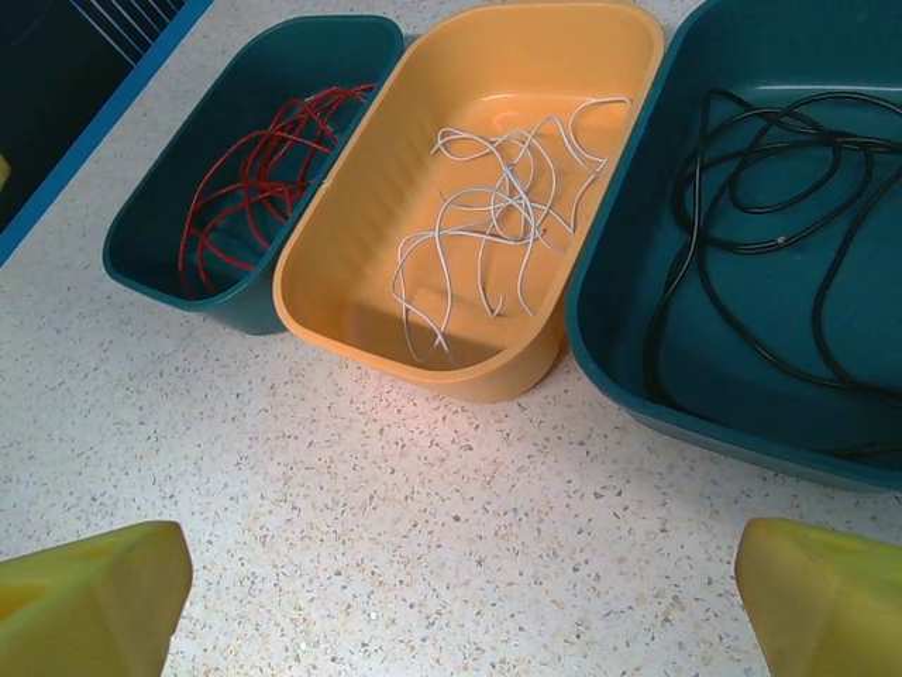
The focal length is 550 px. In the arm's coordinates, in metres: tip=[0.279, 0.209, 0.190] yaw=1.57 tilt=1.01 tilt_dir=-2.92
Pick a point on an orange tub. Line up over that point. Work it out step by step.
Orange tub: pixel (360, 198)
Where the gripper would land: (595, 611)
Offset right in the picture ~ -0.109 m
Offset up in the picture ~ 0.233 m
Picture right, in the arm's axes = (cos(yaw), sin(yaw)) = (cos(1.57), sin(1.57)) = (0.001, 1.000)
Picture up, in the arm's axes = (-sin(yaw), cos(yaw)) = (-1.000, 0.001)
Move = offset right * picture right + offset up * picture up = -0.109 * (0.001, 1.000) + 0.233 * (-1.000, 0.001) = (-0.233, -0.109) m
Goal = tip + move = (0.279, 0.209) + (-0.233, -0.109) = (0.046, 0.100) m
Distance to move = sqrt((-0.233)**2 + (-0.109)**2) = 0.257 m
Lined up before moving (within 0.02 m)? 0.257 >= 0.02, so no
